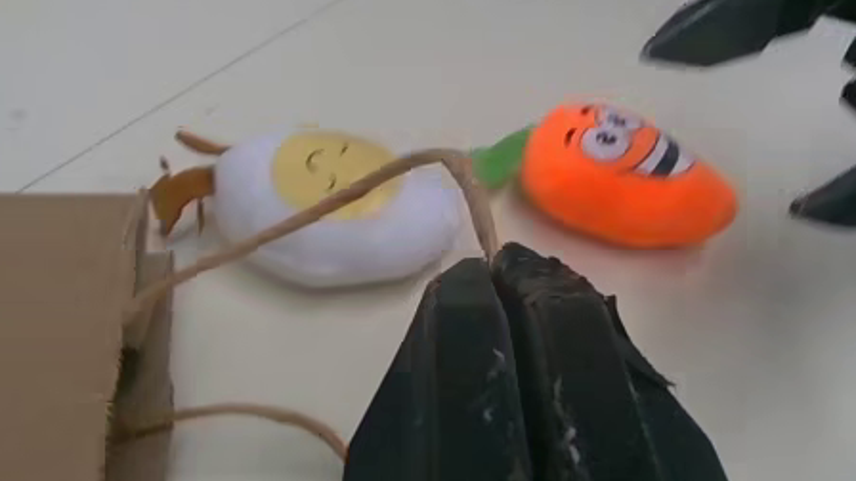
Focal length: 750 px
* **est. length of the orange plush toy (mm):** 84
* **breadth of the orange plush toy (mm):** 52
